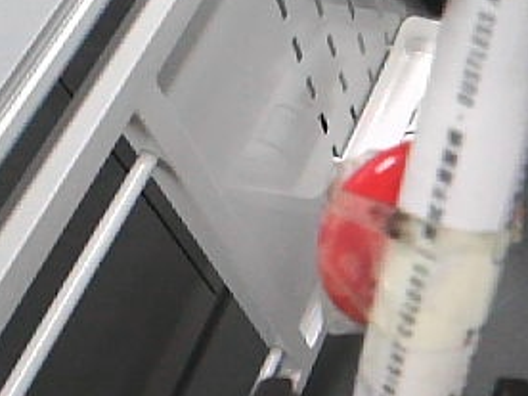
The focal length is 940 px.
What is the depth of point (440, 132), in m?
0.10
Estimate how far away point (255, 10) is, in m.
0.55
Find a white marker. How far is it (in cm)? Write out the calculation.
Position in the image: (439, 278)
Edge pixels: (402, 190), (510, 217)
Apparent size = sqrt((510 - 402)**2 + (217 - 190)**2) = 111 px
True size ~ 1.3 cm
Distance from the camera = focal length * true size / apparent size = 940 * 1.3 / 111 = 11.0 cm
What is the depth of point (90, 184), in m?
0.45
